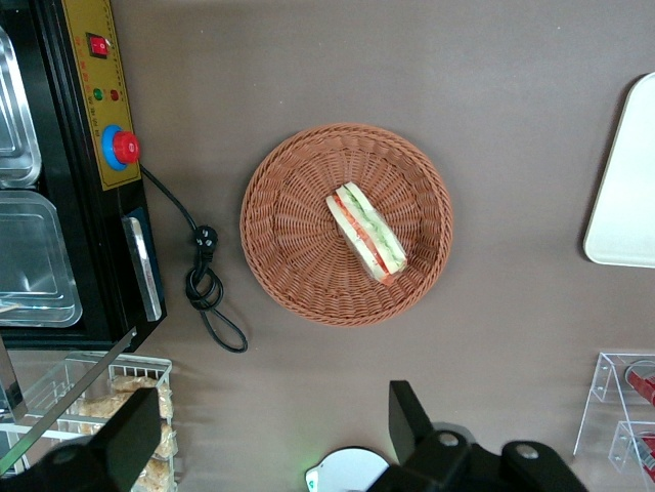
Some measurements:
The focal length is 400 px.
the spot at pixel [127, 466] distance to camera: 5.2 in
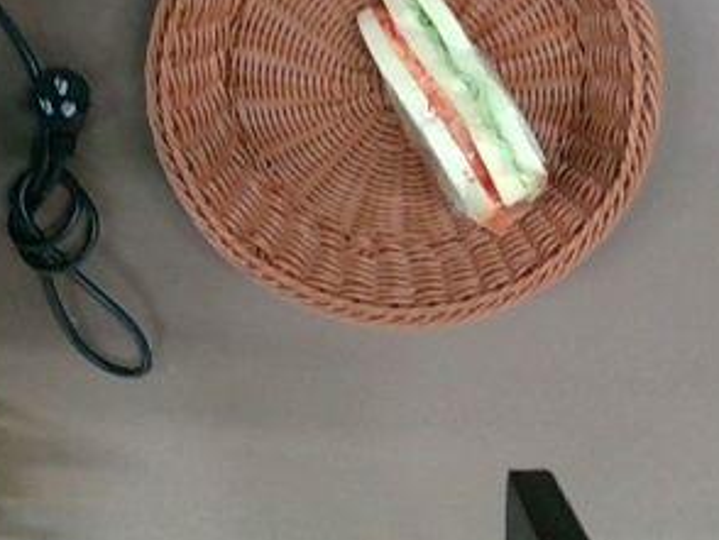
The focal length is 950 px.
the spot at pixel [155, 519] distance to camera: 29.8 in
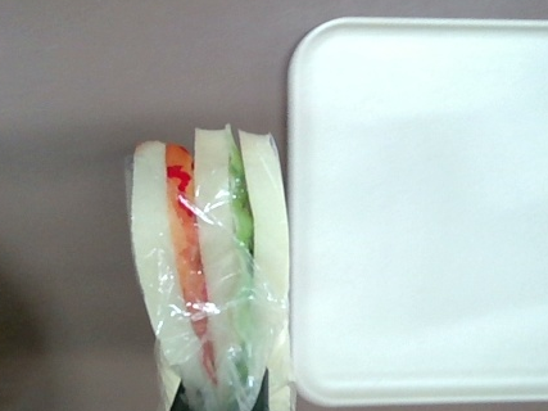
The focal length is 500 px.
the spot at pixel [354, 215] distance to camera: 13.1 in
